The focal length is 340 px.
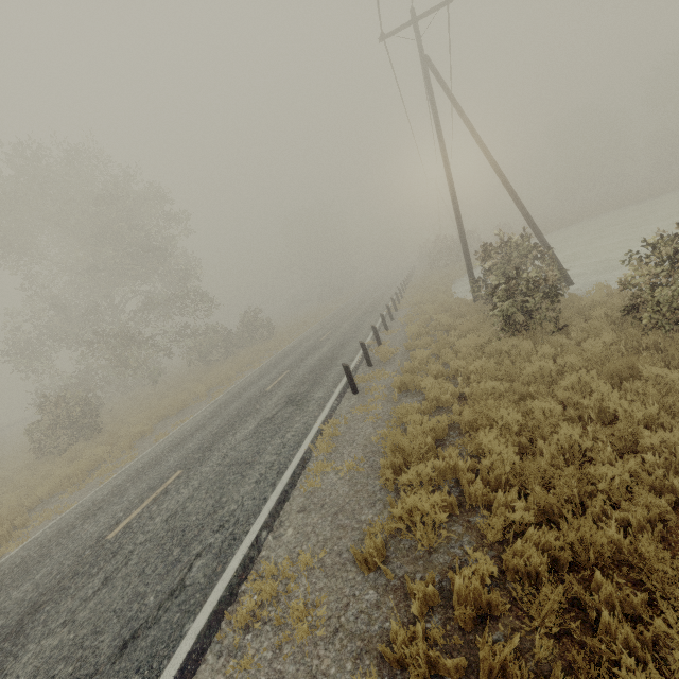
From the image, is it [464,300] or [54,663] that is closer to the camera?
[54,663]

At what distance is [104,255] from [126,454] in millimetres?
15736

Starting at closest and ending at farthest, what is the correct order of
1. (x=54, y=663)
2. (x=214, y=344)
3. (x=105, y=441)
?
(x=54, y=663) → (x=105, y=441) → (x=214, y=344)

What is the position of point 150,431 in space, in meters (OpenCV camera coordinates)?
(-8.48, 4.11, 15.20)

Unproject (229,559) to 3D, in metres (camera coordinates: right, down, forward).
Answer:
(-1.71, 3.42, 5.28)

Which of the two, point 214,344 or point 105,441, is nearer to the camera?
point 105,441

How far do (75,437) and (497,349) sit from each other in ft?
67.6

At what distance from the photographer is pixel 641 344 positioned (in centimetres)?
722

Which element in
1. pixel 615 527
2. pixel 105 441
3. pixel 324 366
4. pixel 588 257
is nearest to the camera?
pixel 615 527

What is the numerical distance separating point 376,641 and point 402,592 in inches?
22.7

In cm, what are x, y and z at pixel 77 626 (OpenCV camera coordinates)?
(-379, 416, 493)

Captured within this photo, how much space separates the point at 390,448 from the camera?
19.9ft

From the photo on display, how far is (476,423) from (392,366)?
17.6ft

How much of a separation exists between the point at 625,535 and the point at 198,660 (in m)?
5.15

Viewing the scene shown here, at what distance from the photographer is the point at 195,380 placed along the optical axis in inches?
899

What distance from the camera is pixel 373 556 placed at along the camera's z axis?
14.3 feet

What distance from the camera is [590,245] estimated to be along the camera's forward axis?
22688 mm

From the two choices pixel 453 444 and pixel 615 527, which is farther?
pixel 453 444

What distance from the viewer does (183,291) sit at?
25.1 meters

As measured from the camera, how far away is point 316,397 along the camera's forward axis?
36.4 feet

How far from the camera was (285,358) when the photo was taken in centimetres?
1941
